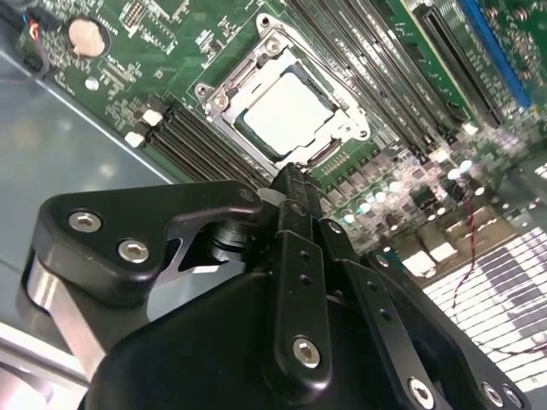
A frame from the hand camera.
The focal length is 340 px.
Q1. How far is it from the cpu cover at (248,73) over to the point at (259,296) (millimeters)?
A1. Just about 158 millimeters.

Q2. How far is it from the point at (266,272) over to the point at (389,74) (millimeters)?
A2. Just about 166 millimeters.

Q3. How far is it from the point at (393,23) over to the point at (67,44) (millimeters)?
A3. Just about 188 millimeters.

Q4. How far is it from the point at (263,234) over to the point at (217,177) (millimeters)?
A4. Just about 142 millimeters.

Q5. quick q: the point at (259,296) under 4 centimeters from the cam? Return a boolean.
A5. False

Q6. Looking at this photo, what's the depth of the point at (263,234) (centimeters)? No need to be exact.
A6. The point at (263,234) sits about 11 centimeters away.

